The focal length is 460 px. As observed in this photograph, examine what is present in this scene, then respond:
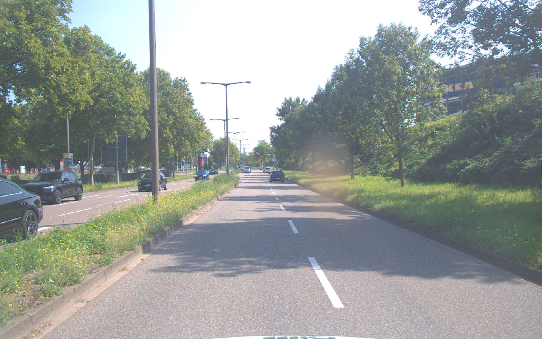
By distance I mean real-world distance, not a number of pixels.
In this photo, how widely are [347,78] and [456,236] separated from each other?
1850 cm

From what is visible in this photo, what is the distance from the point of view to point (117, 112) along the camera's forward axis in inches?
1544

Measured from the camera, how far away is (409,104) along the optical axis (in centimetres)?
2417

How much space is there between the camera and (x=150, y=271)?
6.91 m

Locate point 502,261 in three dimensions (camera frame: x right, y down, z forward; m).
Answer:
(3.70, 1.46, 7.41)

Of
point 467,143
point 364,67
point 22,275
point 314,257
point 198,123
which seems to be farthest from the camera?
point 198,123

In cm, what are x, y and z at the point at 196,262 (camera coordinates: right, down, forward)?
(-131, 152, 756)

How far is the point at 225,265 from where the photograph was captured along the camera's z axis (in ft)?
23.9

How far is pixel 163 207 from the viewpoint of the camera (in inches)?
432

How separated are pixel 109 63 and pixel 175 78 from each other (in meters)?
22.9

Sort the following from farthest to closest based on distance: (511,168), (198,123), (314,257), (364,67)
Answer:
1. (198,123)
2. (364,67)
3. (511,168)
4. (314,257)

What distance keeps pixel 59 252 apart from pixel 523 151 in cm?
2044

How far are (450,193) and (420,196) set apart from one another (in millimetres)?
1151

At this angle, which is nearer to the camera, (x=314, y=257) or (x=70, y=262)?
(x=70, y=262)

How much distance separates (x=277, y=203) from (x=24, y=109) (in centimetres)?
1414

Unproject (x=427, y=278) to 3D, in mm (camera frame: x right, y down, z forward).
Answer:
(2110, 1478, 6335)

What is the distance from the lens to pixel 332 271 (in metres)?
6.84

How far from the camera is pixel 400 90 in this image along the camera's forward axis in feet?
85.1

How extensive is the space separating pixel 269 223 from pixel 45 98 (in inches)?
848

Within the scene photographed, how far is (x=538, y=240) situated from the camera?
7.32m

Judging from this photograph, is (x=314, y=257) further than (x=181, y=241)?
No

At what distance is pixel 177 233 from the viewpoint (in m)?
10.9

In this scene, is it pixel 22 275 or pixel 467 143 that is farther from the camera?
pixel 467 143
